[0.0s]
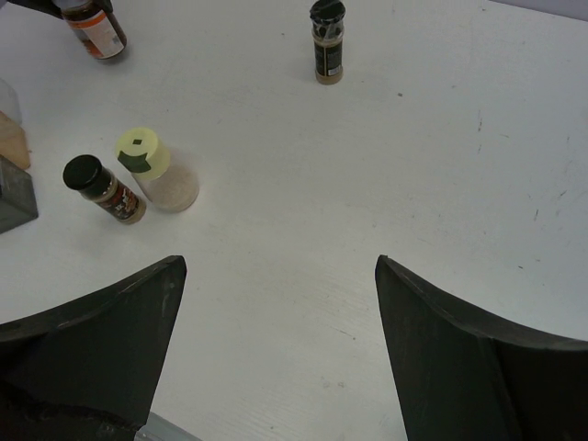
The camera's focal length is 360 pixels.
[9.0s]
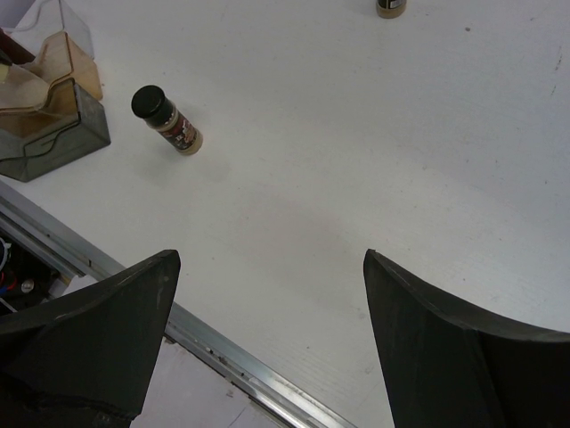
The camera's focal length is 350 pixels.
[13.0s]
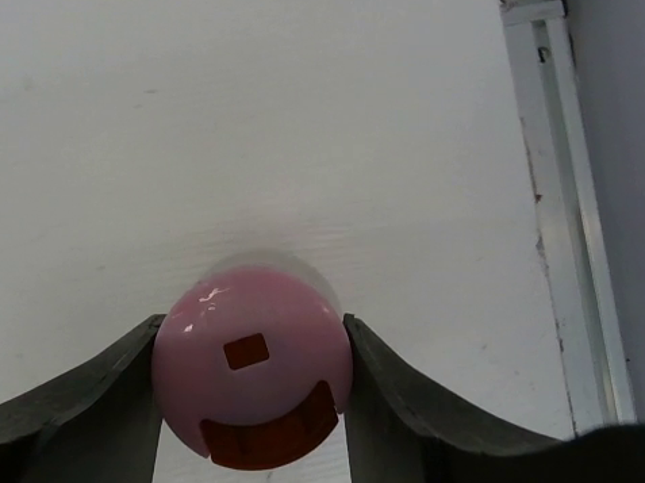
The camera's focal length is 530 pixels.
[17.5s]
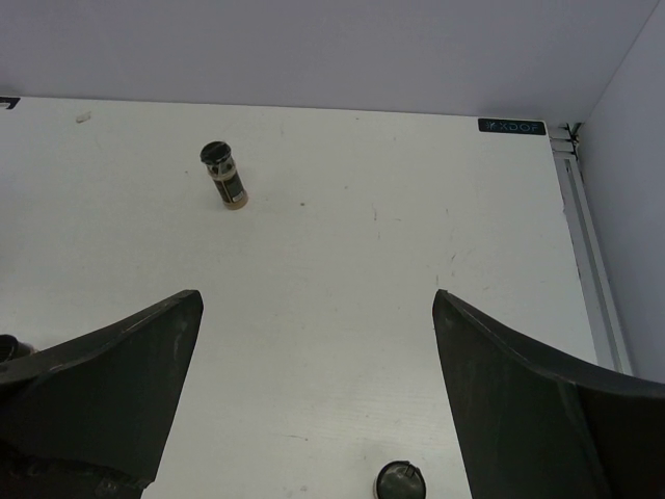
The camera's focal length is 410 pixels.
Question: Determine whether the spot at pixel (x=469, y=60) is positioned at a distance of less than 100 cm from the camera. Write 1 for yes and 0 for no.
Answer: 1

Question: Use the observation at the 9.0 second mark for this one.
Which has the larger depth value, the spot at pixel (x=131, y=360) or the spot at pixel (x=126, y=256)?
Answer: The spot at pixel (x=126, y=256) is deeper.

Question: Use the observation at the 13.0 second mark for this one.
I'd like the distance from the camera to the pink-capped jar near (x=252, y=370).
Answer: I'd say 11.7 cm.

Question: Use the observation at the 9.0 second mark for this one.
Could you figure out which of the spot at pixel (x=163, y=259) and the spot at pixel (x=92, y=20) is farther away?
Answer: the spot at pixel (x=92, y=20)

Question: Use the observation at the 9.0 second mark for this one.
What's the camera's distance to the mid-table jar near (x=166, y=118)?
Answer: It's roughly 39.7 cm from the lens.

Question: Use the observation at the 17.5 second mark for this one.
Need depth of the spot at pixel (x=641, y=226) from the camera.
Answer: The spot at pixel (x=641, y=226) sits about 52.0 cm away.

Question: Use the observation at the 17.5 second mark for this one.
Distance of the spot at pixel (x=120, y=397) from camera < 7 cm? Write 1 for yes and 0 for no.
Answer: 0

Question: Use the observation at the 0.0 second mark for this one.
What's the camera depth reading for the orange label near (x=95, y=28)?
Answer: Somewhere near 49.0 cm.

